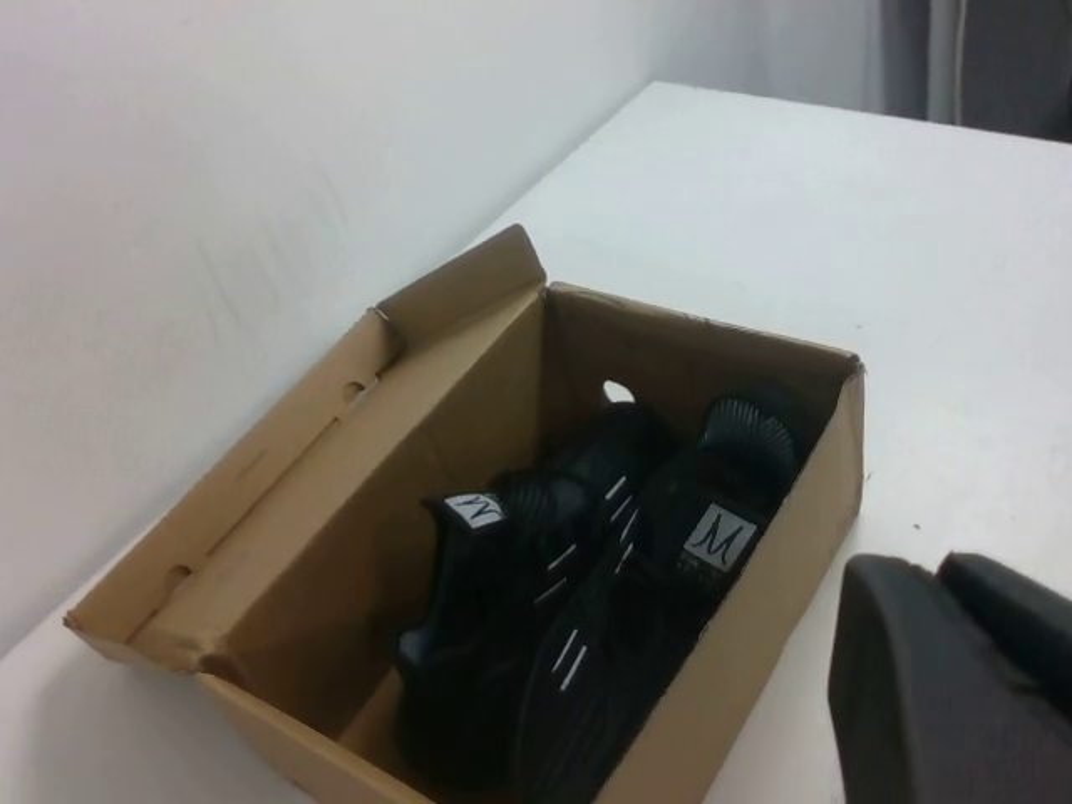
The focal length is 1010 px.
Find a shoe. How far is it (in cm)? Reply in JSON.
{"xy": [523, 543], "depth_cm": 55.6}
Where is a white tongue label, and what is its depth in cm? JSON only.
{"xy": [724, 535], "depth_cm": 48.7}
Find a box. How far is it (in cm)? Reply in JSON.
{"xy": [273, 590], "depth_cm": 53.1}
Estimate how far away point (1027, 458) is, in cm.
62.7
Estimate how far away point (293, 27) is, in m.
0.731
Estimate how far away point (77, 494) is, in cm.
72.9
